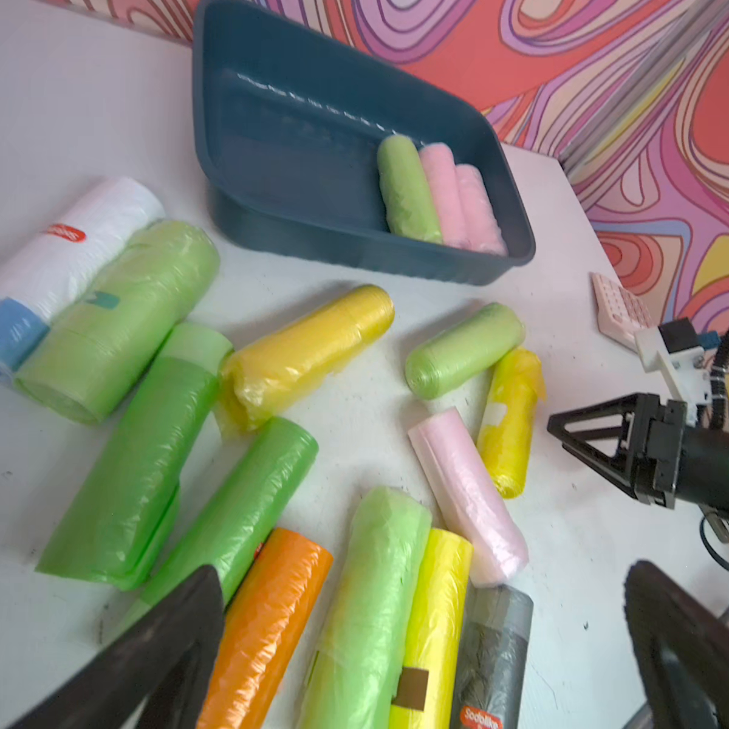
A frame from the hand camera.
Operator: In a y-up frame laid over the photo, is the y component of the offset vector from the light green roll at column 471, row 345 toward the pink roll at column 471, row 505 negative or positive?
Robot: negative
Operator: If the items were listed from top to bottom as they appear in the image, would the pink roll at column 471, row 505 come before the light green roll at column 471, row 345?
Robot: no
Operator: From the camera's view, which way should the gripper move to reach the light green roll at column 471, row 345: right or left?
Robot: right
